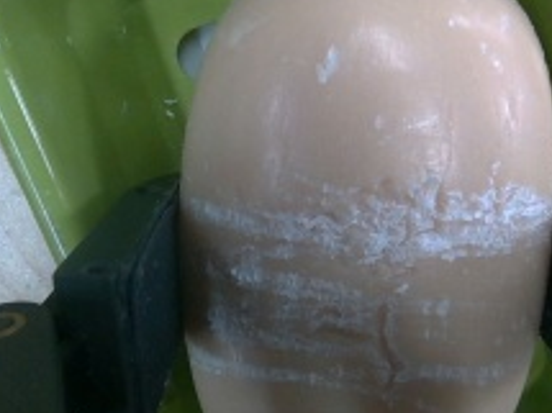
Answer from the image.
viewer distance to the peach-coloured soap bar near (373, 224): 7.1 cm
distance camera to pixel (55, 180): 9.1 cm
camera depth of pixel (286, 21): 7.1 cm
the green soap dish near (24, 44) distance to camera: 8.6 cm
